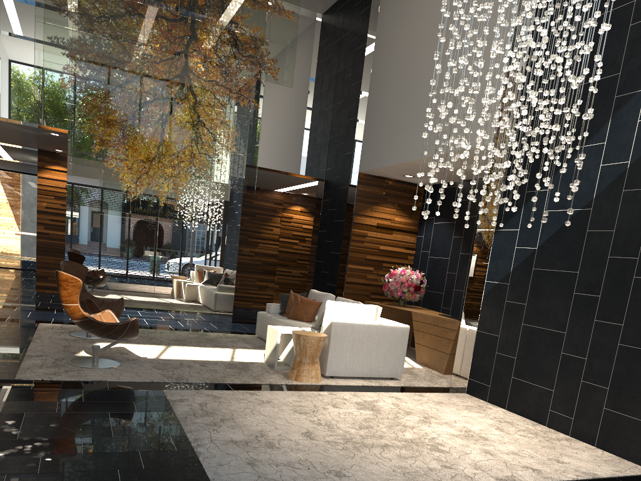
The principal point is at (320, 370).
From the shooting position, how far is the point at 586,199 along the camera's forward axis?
485 cm

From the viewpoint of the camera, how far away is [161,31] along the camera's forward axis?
7657 mm

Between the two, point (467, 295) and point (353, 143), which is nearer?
point (467, 295)

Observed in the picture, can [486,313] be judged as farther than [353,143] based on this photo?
No

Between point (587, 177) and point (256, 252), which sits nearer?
point (587, 177)

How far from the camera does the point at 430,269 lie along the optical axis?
360 inches

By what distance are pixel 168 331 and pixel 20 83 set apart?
4.17 m

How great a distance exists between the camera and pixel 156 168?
803 cm

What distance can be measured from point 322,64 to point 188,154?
3273mm

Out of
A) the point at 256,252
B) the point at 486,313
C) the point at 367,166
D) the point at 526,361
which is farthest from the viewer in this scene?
the point at 256,252

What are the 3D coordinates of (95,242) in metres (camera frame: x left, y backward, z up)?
(3.65, -8.76, 2.08)

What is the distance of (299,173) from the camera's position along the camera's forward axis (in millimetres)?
9842

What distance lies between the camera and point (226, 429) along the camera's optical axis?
399cm

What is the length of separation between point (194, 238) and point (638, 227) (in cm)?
699

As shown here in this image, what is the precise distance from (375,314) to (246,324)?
13.5 ft

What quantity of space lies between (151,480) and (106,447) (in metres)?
0.58

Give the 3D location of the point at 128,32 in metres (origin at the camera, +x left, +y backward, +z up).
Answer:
(2.68, -7.50, 4.69)

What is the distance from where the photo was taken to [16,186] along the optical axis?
1582 cm

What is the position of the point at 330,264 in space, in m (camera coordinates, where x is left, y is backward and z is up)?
(-0.19, -9.72, 1.90)

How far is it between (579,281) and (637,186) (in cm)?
88

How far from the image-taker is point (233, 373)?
5835 millimetres

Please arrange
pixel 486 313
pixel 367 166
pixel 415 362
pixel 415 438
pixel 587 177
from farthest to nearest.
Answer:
pixel 367 166 > pixel 415 362 > pixel 486 313 > pixel 587 177 > pixel 415 438

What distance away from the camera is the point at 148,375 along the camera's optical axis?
5298mm
